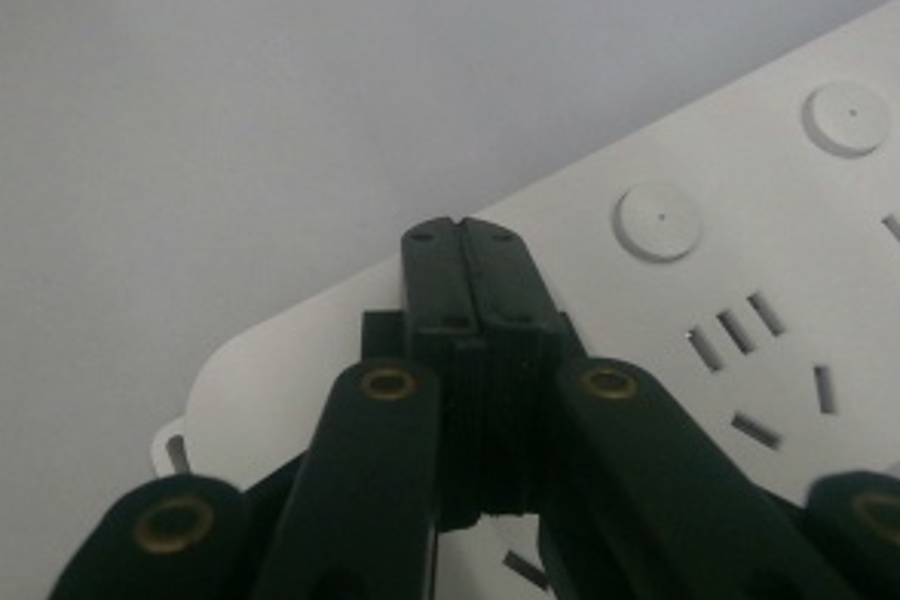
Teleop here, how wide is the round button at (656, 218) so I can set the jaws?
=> 0.5 in
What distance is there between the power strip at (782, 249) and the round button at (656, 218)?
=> 0.8 in
